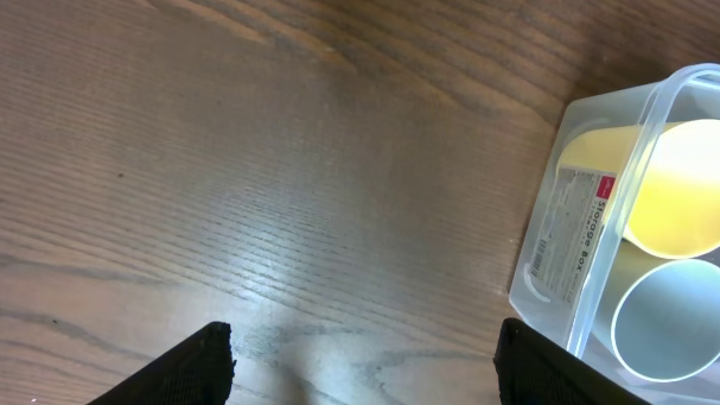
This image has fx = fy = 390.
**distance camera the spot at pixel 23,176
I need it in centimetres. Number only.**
25.7

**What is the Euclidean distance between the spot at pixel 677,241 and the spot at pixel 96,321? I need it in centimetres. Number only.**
38.7

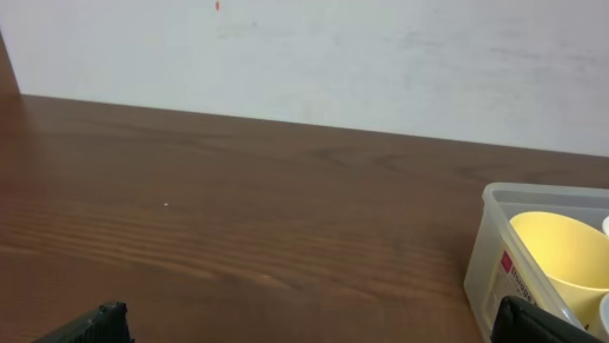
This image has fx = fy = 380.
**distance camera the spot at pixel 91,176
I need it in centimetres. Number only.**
44.8

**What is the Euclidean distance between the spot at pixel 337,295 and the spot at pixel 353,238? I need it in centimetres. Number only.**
7.7

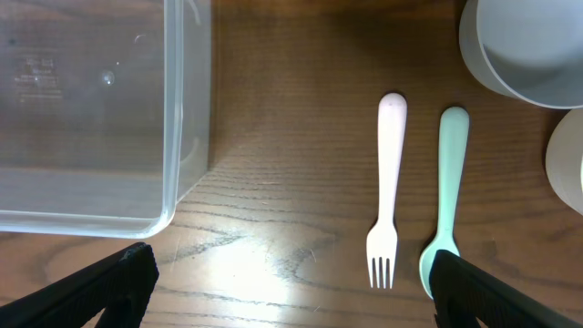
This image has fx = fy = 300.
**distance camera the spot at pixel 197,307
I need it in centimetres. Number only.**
27.2

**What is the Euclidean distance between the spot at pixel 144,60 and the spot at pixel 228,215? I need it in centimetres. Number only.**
14.6

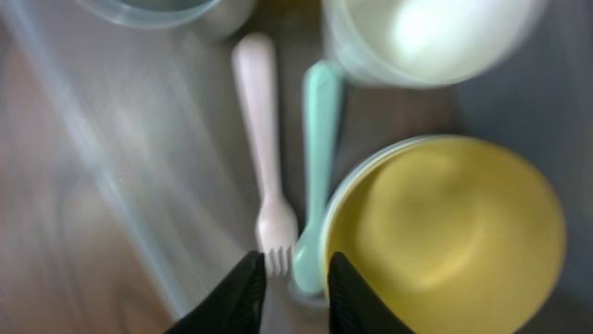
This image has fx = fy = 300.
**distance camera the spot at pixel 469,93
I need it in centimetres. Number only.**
20.0

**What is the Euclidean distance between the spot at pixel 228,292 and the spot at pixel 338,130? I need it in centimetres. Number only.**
15.4

